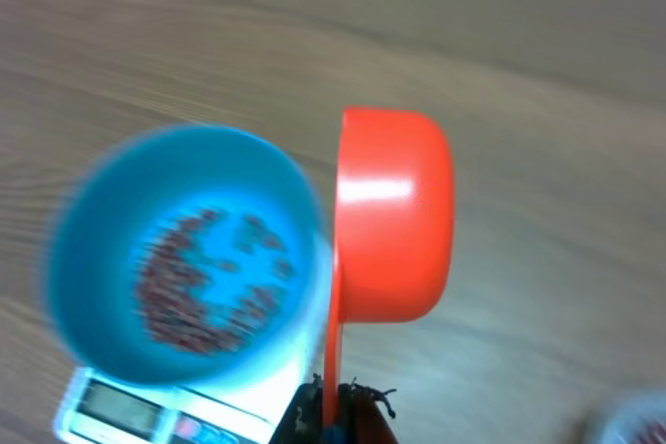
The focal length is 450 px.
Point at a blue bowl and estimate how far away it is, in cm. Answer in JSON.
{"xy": [188, 169], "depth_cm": 31.7}
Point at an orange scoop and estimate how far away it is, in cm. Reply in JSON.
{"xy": [396, 204], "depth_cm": 10.4}
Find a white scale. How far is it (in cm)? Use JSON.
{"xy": [181, 433], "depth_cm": 30.4}
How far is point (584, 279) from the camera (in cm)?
34.8
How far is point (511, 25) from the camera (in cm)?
44.8
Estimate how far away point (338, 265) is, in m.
0.101
